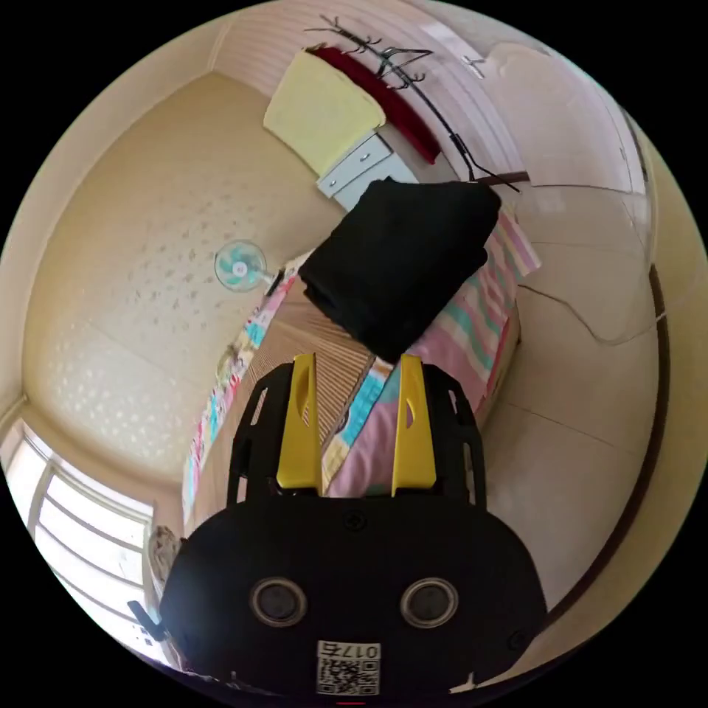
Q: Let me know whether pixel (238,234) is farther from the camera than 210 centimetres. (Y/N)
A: N
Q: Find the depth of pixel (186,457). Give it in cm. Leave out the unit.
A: 136.8
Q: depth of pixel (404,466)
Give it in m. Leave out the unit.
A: 0.063
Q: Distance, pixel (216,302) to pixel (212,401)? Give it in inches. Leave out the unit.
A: 27.2
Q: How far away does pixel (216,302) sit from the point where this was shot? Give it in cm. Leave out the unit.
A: 120.9
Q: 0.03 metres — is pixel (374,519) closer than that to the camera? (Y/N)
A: N
